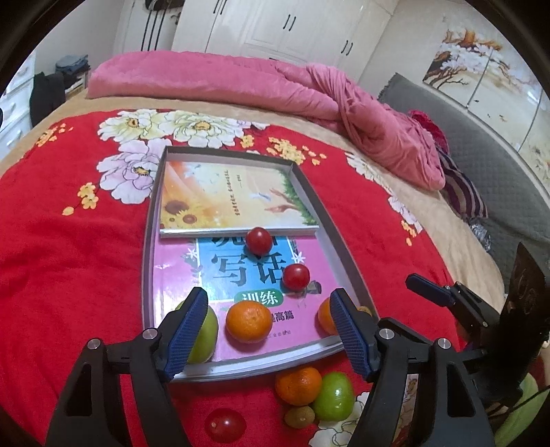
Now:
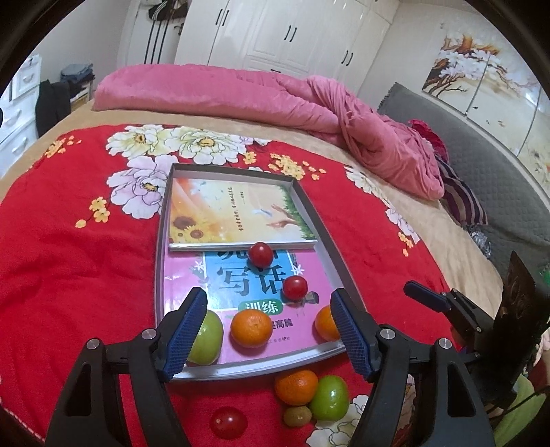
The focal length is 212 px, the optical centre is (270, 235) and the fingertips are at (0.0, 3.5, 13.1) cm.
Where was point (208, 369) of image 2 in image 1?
[203, 367]
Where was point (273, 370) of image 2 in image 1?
[273, 368]
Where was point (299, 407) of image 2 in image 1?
[302, 408]
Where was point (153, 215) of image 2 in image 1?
[143, 200]
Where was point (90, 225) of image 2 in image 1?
[78, 212]
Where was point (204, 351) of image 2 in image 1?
[199, 348]
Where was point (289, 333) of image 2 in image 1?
[290, 326]
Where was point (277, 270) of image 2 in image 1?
[277, 258]
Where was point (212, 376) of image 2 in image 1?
[207, 375]
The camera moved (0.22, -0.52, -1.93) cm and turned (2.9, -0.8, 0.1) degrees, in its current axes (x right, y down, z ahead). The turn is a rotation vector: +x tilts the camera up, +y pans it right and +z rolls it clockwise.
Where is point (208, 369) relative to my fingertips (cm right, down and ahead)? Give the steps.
In image 1: (203, 367)
Lens distortion: too large to triangulate
Estimated depth ≈ 15.2 cm
Right of the camera ≈ -5.4 cm
Down from the camera ≈ 11.6 cm
From the fingertips = (right, down, depth) − fingertips = (-5.4, 11.6, 15.2) − (0.0, 3.5, 13.1) = (-5.4, 8.1, 2.1) cm
Between the fingers? no
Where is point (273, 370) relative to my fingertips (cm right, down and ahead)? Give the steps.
In image 1: (273, 368)
Lens distortion: too large to triangulate
Estimated depth ≈ 15.3 cm
Right of the camera ≈ 0.2 cm
Down from the camera ≈ 11.3 cm
From the fingertips = (right, down, depth) − fingertips = (0.2, 11.3, 15.3) − (0.0, 3.5, 13.1) = (0.2, 7.8, 2.2) cm
Between the fingers? no
